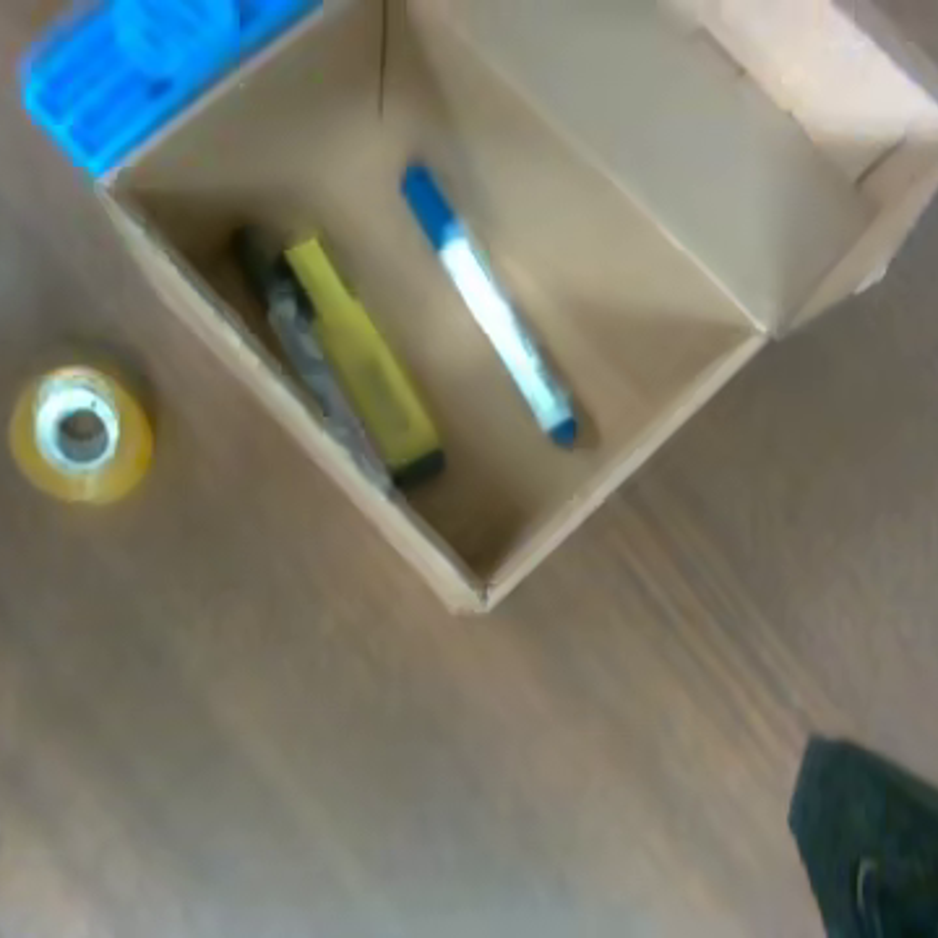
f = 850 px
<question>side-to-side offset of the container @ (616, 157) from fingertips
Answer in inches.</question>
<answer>Right by 2.9in.</answer>
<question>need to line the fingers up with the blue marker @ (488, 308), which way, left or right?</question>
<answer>Right.</answer>
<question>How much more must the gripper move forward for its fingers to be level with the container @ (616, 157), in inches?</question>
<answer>9.5in.</answer>
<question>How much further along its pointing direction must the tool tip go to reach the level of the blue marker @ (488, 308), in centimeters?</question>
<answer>30.1cm.</answer>
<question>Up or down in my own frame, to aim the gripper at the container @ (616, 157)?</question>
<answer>Up.</answer>
